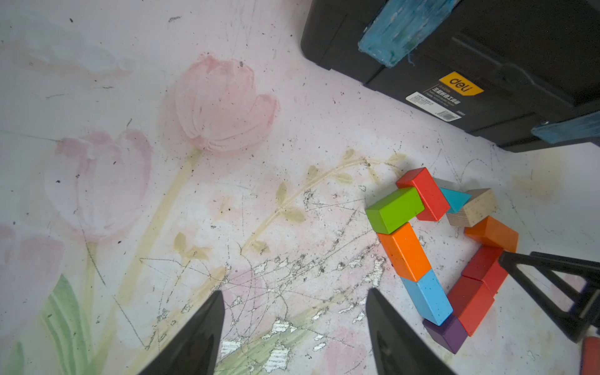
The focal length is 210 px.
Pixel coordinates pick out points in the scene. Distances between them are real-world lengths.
measured distance the spot at pixel (350, 122) to the spot at pixel (188, 296): 26.4 cm
measured distance the spot at pixel (89, 215) to the spot at pixel (192, 175): 9.4 cm
measured distance the spot at pixel (78, 207) to the spot at pixel (83, 245): 3.3 cm
viewer distance to the spot at pixel (302, 245): 24.4 cm
